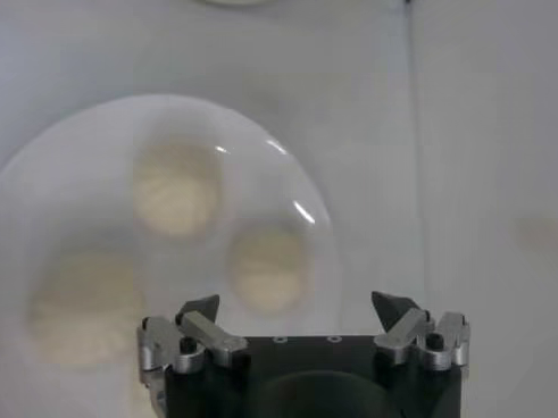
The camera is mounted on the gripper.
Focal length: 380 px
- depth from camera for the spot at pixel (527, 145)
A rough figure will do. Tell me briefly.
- Close to 411 millimetres.
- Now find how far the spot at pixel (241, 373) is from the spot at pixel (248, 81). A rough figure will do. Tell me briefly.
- About 326 millimetres apart.
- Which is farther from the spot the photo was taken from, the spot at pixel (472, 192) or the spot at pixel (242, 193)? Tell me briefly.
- It's the spot at pixel (472, 192).
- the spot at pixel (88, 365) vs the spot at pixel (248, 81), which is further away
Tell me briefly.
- The spot at pixel (248, 81), I'd say.
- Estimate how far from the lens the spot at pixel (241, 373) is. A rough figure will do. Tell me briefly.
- 143 millimetres.
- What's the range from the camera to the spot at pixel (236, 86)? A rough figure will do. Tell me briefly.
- Maybe 393 millimetres.
